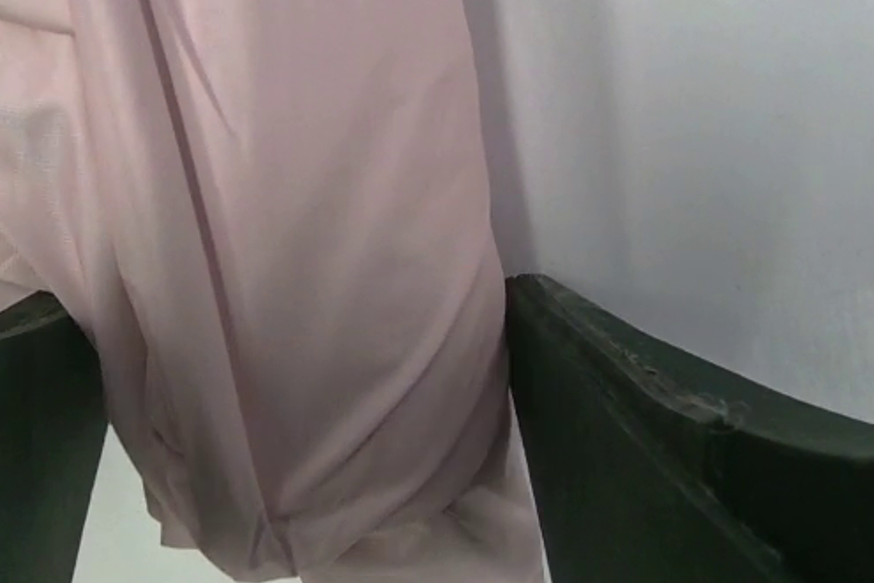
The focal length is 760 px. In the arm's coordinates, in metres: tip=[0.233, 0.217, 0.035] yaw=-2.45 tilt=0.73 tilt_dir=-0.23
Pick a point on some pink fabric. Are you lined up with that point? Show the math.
Pink fabric: at (198, 80)
Spot straight below the gripper: (313, 284)
Offset right in the image ≈ 0.005 m (measured parallel to the ground, though from here the point appears left of the landing spot)
Offset up in the image ≈ 0.047 m
Image right, in the arm's axes = (cos(yaw), sin(yaw)) = (cos(-2.45), sin(-2.45)) = (-0.770, -0.638)
Image up, in the arm's axes = (-sin(yaw), cos(yaw)) = (0.638, -0.770)
Move = offset right × image right + offset up × image up = 0.005 × (-0.770, -0.638) + 0.047 × (0.638, -0.770) = (0.026, -0.039) m
New position = tip + move = (0.233, 0.217) + (0.026, -0.039) = (0.259, 0.178) m
Length of the move = √(0.026² + (-0.039)²) = 0.047 m
Lined up (within 0.02 m)? 0.047 ≥ 0.02, so no
